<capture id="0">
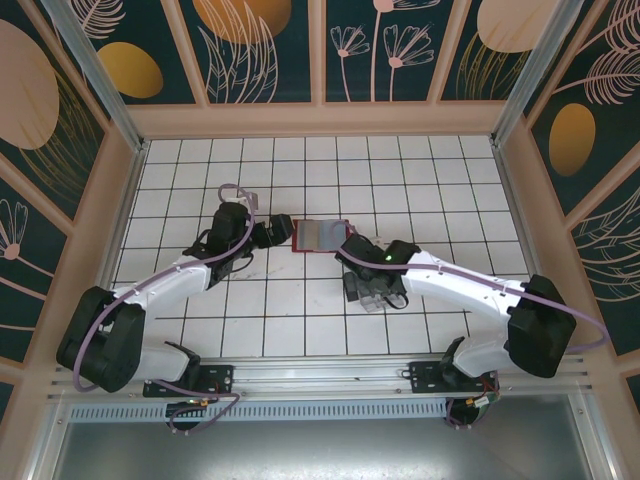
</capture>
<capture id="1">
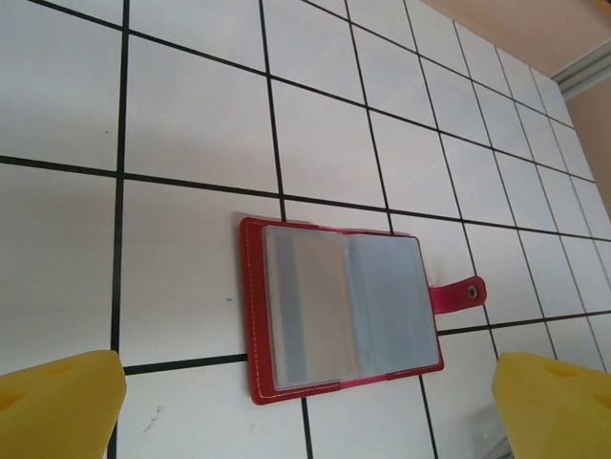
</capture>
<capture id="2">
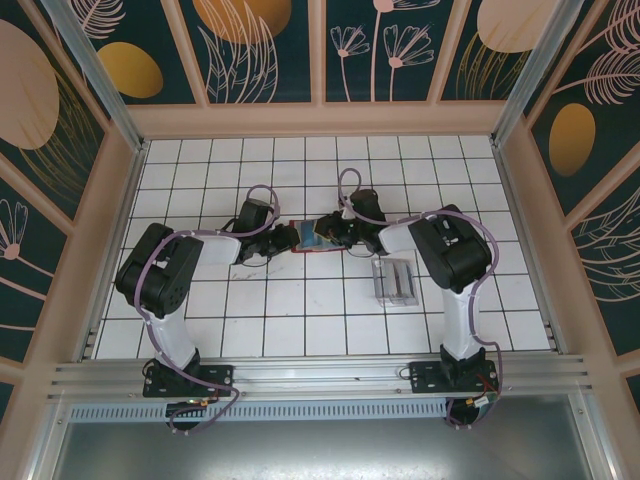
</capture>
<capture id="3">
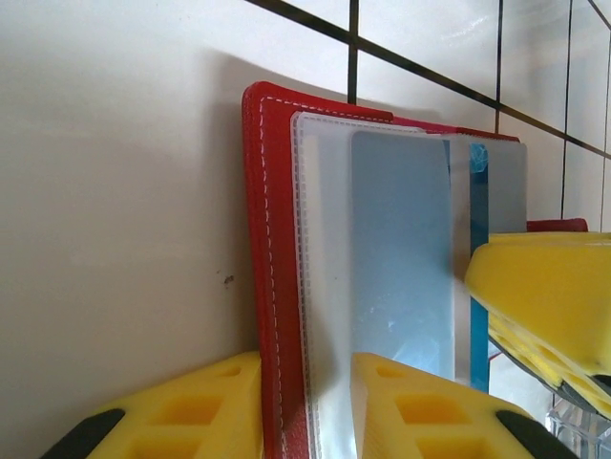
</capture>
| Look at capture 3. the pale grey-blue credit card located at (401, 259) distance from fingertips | 4 centimetres |
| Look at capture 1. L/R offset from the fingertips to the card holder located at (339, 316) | right: 2 centimetres |
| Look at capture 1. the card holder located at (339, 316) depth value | 24 centimetres |
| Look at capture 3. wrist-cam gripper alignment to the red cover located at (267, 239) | left: 1 centimetre; up: 3 centimetres |
